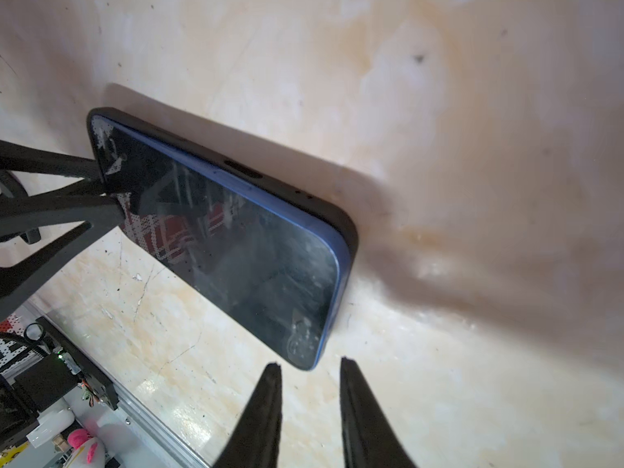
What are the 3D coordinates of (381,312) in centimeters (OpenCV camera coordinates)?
(2.8, 2.9, 11.1)

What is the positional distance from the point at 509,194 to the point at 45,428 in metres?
1.104

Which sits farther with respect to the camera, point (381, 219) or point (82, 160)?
point (82, 160)

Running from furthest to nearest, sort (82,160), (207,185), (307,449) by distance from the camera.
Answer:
1. (307,449)
2. (82,160)
3. (207,185)

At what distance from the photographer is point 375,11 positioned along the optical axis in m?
0.070

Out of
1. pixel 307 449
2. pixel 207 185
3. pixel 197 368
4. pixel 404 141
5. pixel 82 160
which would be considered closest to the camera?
pixel 404 141

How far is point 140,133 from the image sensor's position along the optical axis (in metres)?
0.120

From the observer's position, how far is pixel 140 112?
0.131 metres

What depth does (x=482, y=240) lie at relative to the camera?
81 millimetres

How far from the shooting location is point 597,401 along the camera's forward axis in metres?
0.085

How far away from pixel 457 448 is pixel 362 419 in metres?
0.085

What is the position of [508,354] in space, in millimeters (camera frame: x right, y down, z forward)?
(65, 37, 92)

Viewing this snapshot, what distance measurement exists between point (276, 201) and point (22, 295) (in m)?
0.147

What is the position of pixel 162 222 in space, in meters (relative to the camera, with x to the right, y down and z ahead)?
(-0.076, -0.006, 0.139)

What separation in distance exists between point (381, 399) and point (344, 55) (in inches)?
5.34

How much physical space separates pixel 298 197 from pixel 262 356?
11.2 centimetres

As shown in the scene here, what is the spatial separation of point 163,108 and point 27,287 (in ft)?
0.369

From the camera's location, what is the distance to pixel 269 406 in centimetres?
7.3

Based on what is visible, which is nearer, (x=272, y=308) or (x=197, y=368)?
(x=272, y=308)

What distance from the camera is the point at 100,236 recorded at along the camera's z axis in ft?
0.496

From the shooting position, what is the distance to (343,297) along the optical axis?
0.118 metres

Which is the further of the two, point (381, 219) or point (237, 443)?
point (381, 219)

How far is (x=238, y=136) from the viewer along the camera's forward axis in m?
0.108
